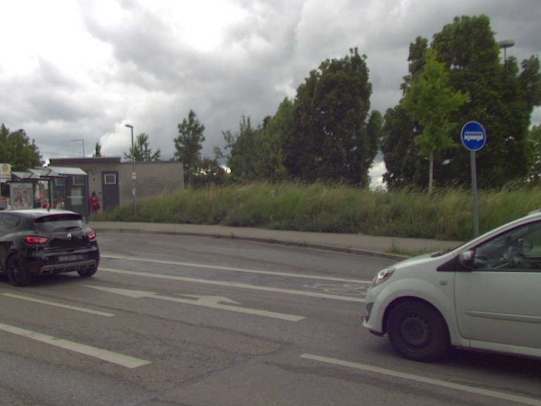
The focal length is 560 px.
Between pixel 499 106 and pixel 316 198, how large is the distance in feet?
32.5

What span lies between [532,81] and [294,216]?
42.6 ft

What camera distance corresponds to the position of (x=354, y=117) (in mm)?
33132

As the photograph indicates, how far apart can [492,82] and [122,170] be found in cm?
2159

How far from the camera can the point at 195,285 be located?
995cm

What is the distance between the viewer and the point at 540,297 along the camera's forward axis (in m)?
4.72

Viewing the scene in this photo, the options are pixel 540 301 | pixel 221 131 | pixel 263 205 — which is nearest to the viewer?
pixel 540 301

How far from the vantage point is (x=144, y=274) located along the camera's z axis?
1153 cm

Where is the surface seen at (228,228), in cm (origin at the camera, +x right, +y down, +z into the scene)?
(-168, 100, 2210)

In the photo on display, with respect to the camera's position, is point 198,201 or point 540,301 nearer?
point 540,301

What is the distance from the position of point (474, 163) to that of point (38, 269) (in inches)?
806

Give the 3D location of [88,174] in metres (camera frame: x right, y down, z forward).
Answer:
(-11.52, -1.77, 34.31)

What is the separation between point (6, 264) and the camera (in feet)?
33.8

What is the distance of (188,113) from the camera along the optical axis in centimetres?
3247

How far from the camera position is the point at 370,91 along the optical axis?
112ft

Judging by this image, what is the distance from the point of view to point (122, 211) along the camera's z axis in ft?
97.6

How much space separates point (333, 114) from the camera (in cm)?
3321

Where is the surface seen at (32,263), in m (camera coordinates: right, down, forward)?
(-4.36, 1.08, 9.84)

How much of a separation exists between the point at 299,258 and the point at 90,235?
534 centimetres

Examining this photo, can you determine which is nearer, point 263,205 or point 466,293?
point 466,293

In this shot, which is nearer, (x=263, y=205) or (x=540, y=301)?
(x=540, y=301)

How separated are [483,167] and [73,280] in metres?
19.9

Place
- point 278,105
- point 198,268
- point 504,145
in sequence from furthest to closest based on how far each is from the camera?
point 278,105
point 504,145
point 198,268
